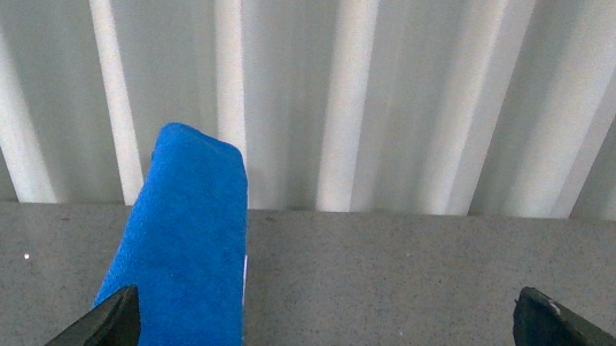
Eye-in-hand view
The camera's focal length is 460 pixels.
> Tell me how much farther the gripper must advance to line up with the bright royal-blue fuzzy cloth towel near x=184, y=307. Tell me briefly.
156 millimeters from the fingertips.
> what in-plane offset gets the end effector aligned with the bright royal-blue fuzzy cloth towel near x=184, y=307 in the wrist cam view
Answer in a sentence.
The offset is 74 millimeters to the left and 141 millimeters down.
